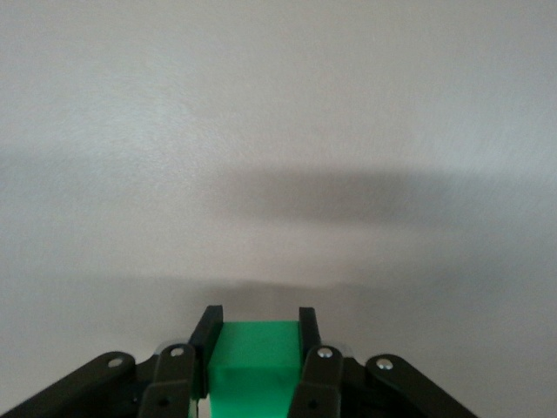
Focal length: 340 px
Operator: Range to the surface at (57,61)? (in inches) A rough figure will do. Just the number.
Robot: 7
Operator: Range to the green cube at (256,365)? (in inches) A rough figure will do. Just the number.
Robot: 5
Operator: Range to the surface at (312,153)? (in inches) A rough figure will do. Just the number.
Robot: 8
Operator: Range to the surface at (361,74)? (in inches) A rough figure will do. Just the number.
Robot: 7
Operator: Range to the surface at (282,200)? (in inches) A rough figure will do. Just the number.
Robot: 8
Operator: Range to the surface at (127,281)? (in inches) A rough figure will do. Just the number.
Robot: 8
